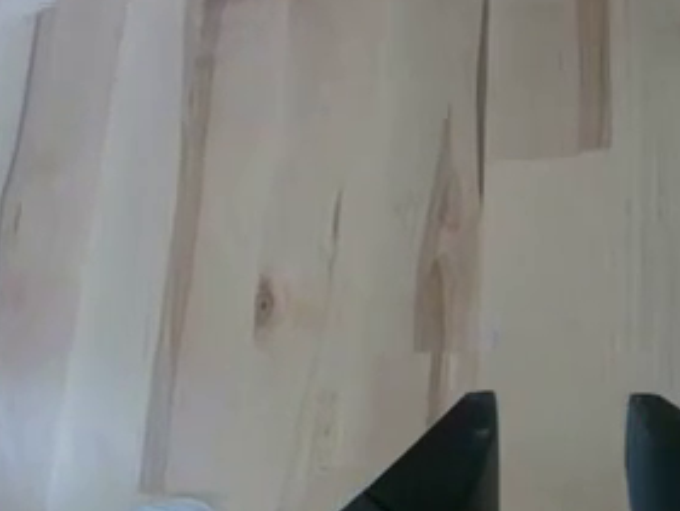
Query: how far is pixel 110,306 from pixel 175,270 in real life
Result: 3.3 centimeters
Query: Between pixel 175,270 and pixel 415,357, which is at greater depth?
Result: Pixel 175,270
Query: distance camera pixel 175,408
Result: 29.9 centimeters
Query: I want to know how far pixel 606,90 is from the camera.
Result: 24.4 centimeters
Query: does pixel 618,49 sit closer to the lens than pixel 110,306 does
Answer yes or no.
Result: Yes
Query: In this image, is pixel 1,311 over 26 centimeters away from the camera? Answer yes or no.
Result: Yes
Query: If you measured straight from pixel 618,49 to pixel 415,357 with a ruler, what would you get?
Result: 12.0 centimeters
